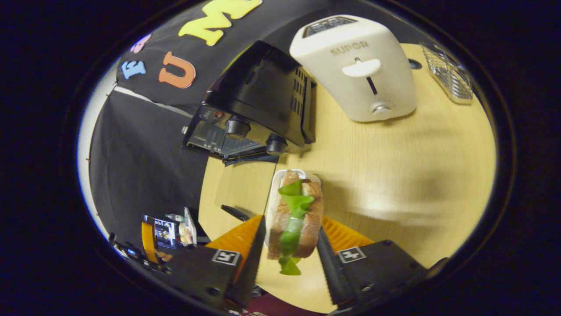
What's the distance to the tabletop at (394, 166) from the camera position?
I'd estimate 15.0 cm.
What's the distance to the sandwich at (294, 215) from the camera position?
I'd estimate 10.5 cm.
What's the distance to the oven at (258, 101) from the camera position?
I'd estimate 16.2 cm.
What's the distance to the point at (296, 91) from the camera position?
I'd estimate 22.3 cm.
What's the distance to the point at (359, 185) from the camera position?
I'd estimate 17.9 cm.
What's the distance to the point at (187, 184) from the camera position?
I'd estimate 103.9 cm.
